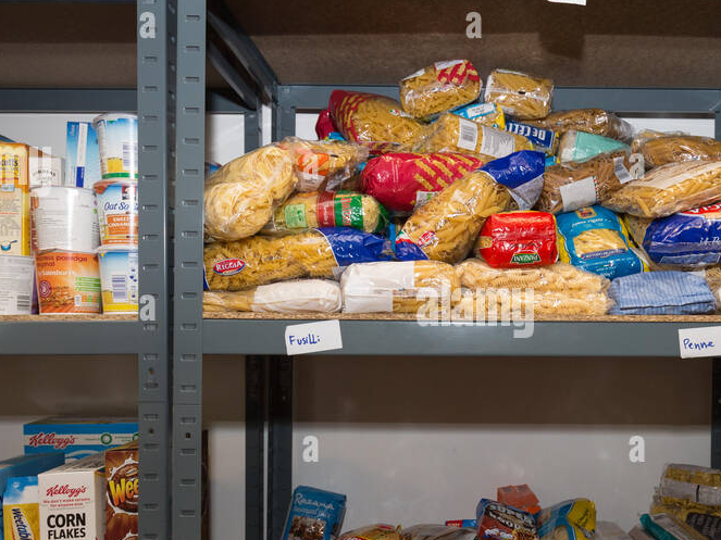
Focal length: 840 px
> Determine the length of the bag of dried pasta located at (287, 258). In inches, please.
around 10.9 inches
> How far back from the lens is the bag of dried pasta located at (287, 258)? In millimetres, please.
around 1276 millimetres
